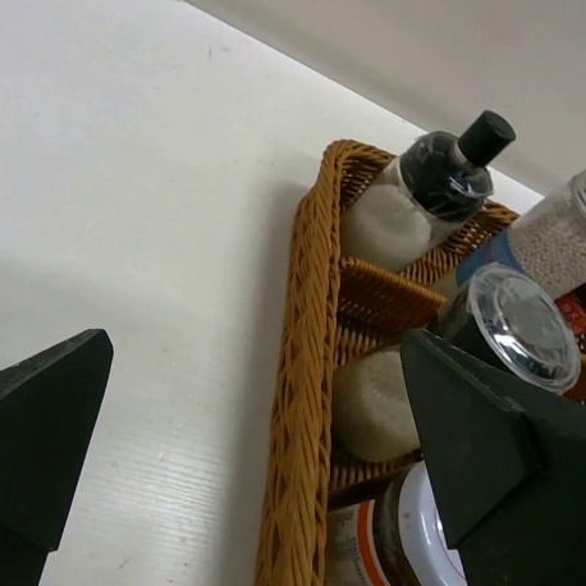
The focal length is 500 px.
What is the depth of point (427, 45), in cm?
52.6
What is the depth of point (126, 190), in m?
0.339
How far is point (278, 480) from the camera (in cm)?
26.0
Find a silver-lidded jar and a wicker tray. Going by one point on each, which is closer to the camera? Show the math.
Silver-lidded jar: at (502, 317), depth ≈ 20.9 cm
Wicker tray: at (348, 307), depth ≈ 34.2 cm
Comparison: 20.9 < 34.2
Closer to the camera: silver-lidded jar
